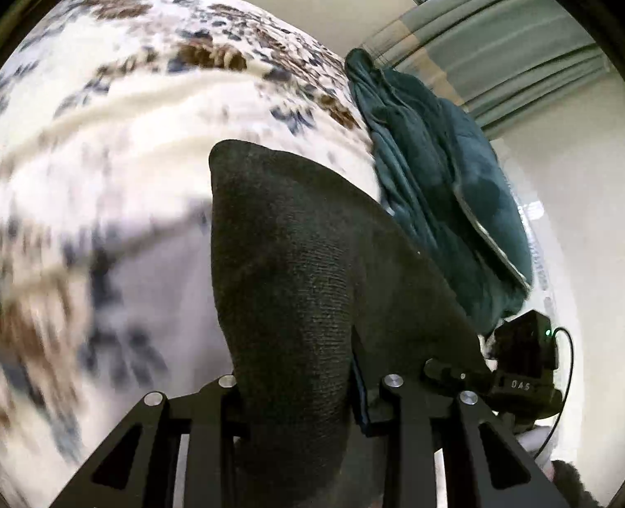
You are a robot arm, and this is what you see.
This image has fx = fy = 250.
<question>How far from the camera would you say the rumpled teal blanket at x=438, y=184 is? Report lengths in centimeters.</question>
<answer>~47.4 cm.</answer>
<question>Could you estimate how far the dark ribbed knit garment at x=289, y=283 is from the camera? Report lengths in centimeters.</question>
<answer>~8.4 cm.</answer>
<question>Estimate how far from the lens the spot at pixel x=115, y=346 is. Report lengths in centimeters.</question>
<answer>~13.3 cm.</answer>
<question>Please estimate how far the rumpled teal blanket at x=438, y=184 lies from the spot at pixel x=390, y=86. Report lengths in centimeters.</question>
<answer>~33.8 cm.</answer>
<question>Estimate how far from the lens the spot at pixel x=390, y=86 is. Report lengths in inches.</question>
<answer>~22.5 in.</answer>
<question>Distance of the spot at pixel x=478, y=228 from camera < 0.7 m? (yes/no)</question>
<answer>Yes.</answer>
